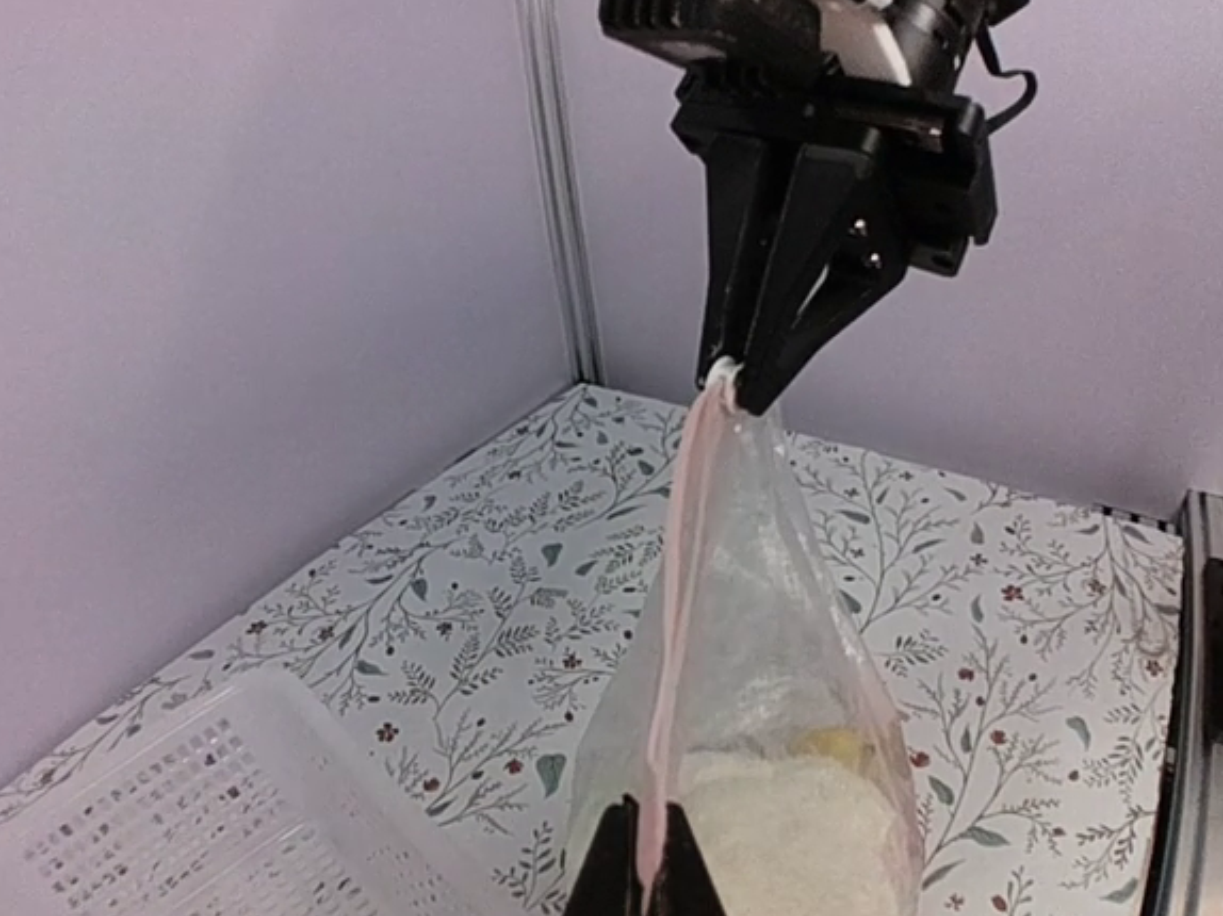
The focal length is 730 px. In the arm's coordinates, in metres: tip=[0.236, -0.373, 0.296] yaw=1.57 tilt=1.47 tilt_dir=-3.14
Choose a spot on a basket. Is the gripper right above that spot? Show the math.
Basket: pixel (248, 851)
Going straight down, the gripper lands: below the image
Error right in the image ≈ -0.281 m
Error up in the image ≈ 0.141 m
Image right, in the arm's axes = (cos(yaw), sin(yaw)) = (cos(1.57), sin(1.57)) = (0.001, 1.000)
Image up, in the arm's axes = (-sin(yaw), cos(yaw)) = (-1.000, 0.001)
Move = error right × image right + error up × image up = -0.281 × (0.001, 1.000) + 0.141 × (-1.000, 0.001) = (-0.141, -0.281) m
Goal = tip + move = (0.236, -0.373) + (-0.141, -0.281) = (0.095, -0.654) m
Distance to move = √((-0.141)² + (-0.281)²) = 0.314 m
Lined up (within 0.02 m)? 0.314 ≥ 0.02, so no
